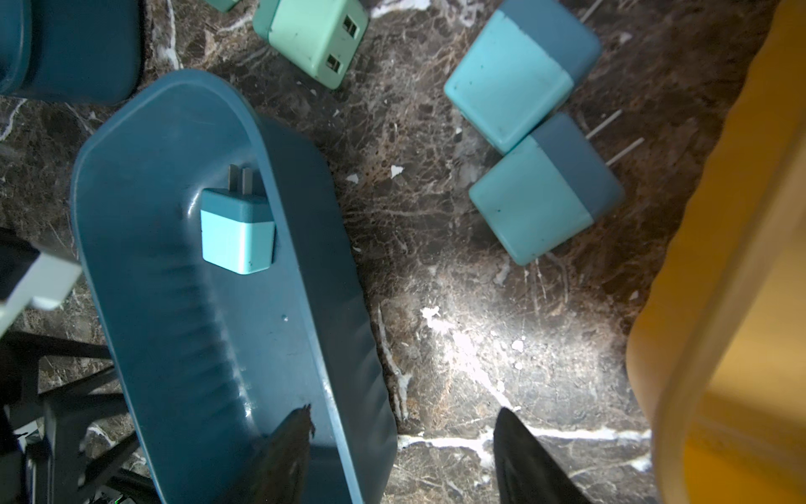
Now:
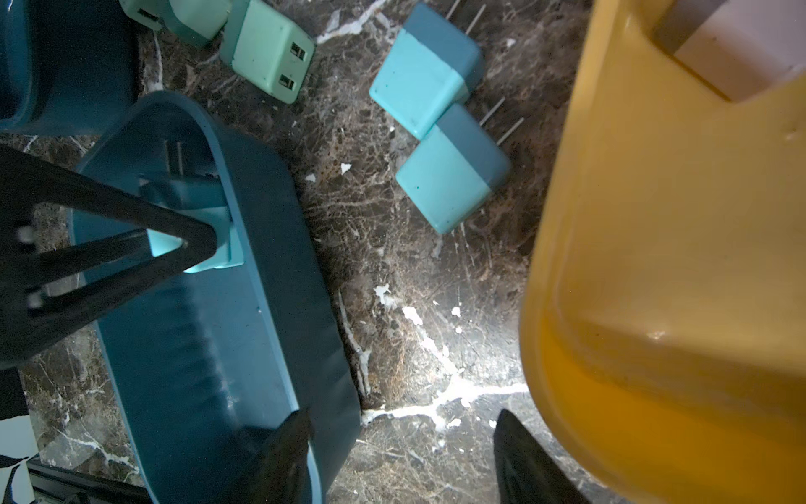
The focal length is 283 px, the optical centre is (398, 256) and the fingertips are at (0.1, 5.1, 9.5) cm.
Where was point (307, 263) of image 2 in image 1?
[348, 276]
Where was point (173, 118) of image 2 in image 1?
[202, 103]
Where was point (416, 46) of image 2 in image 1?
[517, 36]
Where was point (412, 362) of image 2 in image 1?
[459, 393]
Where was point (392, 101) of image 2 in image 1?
[475, 102]
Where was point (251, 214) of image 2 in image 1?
[295, 221]
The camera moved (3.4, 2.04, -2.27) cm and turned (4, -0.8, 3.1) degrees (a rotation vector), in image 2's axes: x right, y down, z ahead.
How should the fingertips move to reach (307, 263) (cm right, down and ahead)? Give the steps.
In image 1: (348, 276)
Lens distortion: small
Corrected for the turn = (348, 276) rotated by (-4, 0.8, -3.1) degrees = (353, 298)
Disparity in x = 353 - 307 = 46 px
Pixels from centre = 353 - 398 = -45 px
Depth = (focal length * move right - pixels from centre * move ahead) / disparity = (283 * 3.4 - (-45) * (-2.27)) / 46 = (962.2 - 102.15) / 46 = 860.05 / 46 = 18.7 cm
Right of the camera = (x - centre x) * depth / focal length = (307 - 398) * 18.7 / 283 = -6.0 cm
Down from the camera = (y - centre y) * depth / focal length = (263 - 256) * 18.7 / 283 = 0.5 cm
From the fingertips = (right, down, depth) - fingertips = (-6.0, 0.5, 18.7) - (0.1, 5.1, 9.5) = (-6.1, -4.6, 9.2) cm
Is that point where the fingertips would close? no
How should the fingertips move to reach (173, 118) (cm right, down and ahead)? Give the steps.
In image 1: (202, 103)
Lens distortion: small
Corrected for the turn = (202, 103) rotated by (-4, 0.8, -3.1) degrees = (207, 139)
Disparity in x = 207 - 173 = 34 px
Pixels from centre = 207 - 398 = -191 px
Depth = (focal length * move right - pixels from centre * move ahead) / disparity = (283 * 3.4 - (-191) * (-2.27)) / 34 = (962.2 - 433.57) / 34 = 528.63 / 34 = 15.5 cm
Right of the camera: about -12.4 cm
Down from the camera: about -7.1 cm
From the fingertips = (right, down, depth) - fingertips = (-12.4, -7.1, 15.5) - (0.1, 5.1, 9.5) = (-12.5, -12.2, 6.0) cm
Is that point where the fingertips would close? no
